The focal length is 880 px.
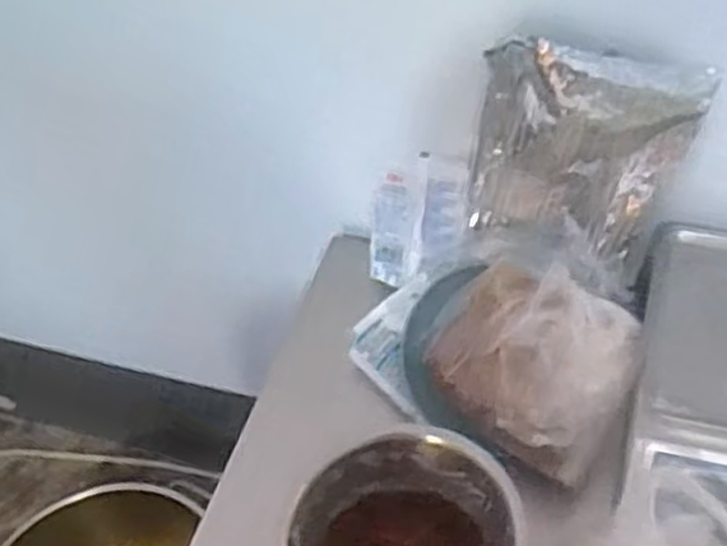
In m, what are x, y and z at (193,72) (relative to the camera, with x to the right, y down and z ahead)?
(-0.321, -0.382, 1.707)

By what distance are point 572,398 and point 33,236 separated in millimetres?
1418

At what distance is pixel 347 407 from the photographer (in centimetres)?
92.1

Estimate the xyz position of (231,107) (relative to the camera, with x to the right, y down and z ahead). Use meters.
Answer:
(-0.256, -0.323, 1.753)

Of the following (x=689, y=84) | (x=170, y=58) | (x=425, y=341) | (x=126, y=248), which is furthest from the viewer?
(x=126, y=248)

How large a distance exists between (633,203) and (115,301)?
4.293ft

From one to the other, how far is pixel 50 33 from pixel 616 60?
121.0cm

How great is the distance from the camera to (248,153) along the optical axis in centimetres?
180.6

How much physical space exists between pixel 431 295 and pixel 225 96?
101.8cm

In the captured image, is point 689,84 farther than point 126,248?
No

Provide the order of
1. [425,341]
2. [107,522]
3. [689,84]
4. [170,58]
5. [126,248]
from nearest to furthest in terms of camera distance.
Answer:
[689,84] → [425,341] → [107,522] → [170,58] → [126,248]

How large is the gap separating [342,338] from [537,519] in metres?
0.282

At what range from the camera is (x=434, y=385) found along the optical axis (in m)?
0.853

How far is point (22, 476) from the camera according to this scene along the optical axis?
1855 millimetres

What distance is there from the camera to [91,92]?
1.735m

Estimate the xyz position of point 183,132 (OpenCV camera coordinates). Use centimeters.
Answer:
(-35.0, -27.5, 175.7)

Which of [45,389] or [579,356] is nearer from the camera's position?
[579,356]

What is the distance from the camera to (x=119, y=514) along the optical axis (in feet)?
4.813

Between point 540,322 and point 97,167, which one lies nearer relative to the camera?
point 540,322

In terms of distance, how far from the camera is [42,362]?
6.363ft

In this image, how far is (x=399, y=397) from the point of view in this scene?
35.57 inches

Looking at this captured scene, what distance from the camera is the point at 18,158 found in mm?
1844

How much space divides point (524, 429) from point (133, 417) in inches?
49.90
